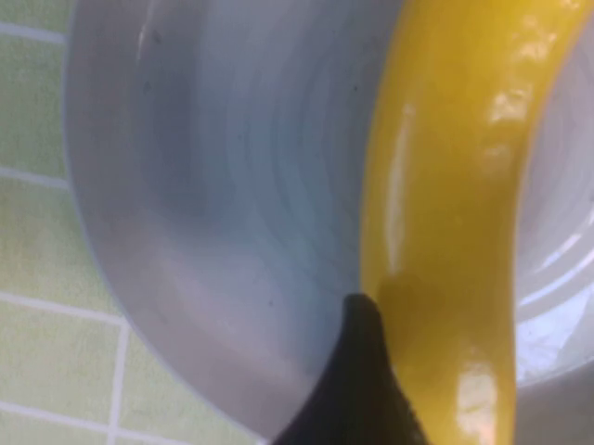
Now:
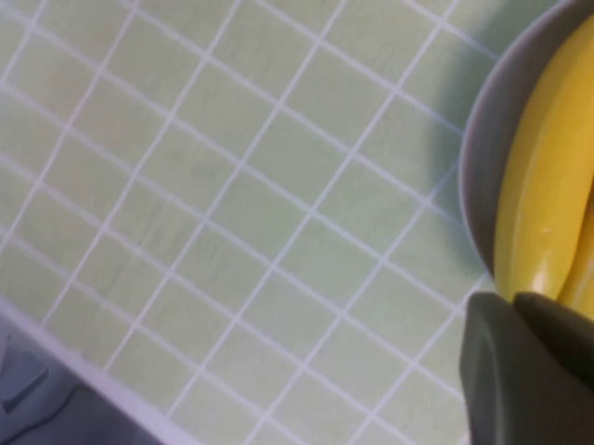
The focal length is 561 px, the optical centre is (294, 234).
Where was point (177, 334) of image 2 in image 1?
out of view
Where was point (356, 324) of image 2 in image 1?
out of view
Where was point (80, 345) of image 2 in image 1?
out of view
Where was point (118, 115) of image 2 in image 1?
out of view
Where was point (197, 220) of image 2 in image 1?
out of view
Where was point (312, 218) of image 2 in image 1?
out of view
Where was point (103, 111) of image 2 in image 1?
out of view
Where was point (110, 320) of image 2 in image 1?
out of view
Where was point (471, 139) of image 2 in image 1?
[115, 195]
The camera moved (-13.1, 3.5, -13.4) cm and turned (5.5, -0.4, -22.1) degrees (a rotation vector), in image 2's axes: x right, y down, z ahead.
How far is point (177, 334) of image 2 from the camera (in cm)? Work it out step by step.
Same point in image 1: out of view, so can't triangulate
Depth by eye ≈ 33.8 cm
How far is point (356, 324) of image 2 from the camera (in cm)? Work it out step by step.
Same point in image 1: out of view, so can't triangulate
Depth by eye ≈ 32.0 cm
